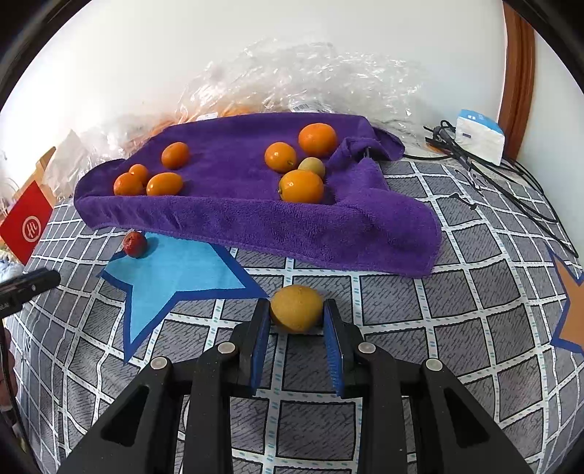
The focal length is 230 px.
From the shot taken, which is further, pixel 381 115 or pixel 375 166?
pixel 381 115

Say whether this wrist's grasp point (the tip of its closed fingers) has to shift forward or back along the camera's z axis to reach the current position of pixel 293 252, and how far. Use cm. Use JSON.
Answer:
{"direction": "forward", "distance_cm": 1.9}

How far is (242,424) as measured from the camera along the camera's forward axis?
8.3 cm

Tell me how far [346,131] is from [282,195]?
151mm

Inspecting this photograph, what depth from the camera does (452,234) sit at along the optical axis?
0.149 metres

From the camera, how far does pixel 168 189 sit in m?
0.192

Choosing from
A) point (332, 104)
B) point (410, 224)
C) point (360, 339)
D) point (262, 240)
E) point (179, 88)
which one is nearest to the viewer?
point (360, 339)

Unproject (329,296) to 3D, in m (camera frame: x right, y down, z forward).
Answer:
(0.020, 0.029, 0.131)

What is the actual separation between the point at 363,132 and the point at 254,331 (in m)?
0.225

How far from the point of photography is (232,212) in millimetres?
142

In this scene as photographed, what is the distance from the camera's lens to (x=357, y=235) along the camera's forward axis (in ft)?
0.420

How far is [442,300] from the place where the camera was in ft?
0.385

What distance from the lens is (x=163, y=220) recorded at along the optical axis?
16.5cm

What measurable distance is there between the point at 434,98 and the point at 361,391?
0.508 metres

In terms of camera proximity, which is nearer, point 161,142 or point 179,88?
point 161,142

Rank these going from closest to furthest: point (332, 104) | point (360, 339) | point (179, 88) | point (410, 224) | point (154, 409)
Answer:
point (154, 409) → point (360, 339) → point (410, 224) → point (332, 104) → point (179, 88)

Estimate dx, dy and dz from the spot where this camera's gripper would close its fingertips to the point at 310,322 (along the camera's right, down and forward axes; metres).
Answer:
(0.006, 0.001, -0.021)

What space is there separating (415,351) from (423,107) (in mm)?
462

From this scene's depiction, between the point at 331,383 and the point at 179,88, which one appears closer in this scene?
the point at 331,383

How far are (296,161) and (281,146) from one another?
21mm

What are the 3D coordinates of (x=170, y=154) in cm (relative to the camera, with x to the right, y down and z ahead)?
(-16.2, -12.1, 23.8)

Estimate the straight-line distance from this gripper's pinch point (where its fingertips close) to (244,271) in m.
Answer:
0.046

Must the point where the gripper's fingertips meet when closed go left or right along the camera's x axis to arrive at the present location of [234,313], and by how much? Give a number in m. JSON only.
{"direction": "left", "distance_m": 0.038}

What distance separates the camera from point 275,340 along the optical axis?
4.53 inches

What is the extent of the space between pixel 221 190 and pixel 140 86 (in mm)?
485

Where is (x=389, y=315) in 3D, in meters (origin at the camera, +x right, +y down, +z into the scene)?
(0.054, 0.039, 0.119)

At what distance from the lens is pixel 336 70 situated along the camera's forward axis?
27.4 cm
